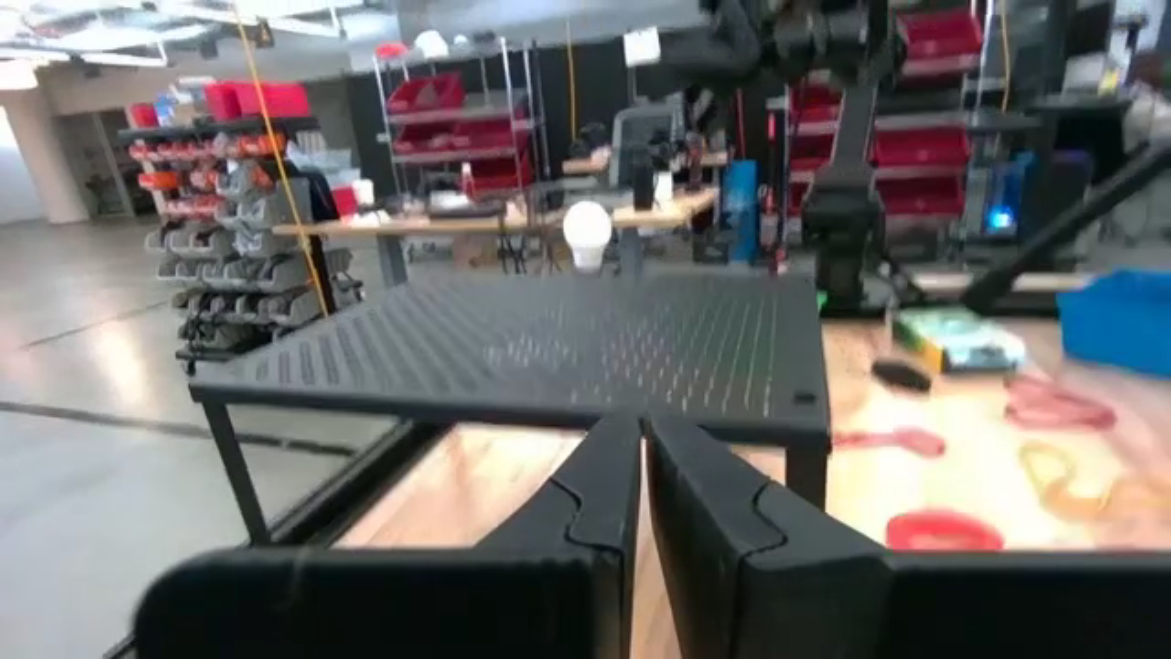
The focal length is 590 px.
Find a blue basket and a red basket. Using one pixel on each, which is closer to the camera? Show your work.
Blue basket: at (1117, 313), depth ≈ 51.8 cm
Red basket: at (425, 94), depth ≈ 481.6 cm
Comparison: 51.8 < 481.6
Answer: blue basket
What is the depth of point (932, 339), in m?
0.561
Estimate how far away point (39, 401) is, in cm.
294.5
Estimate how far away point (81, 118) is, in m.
4.534
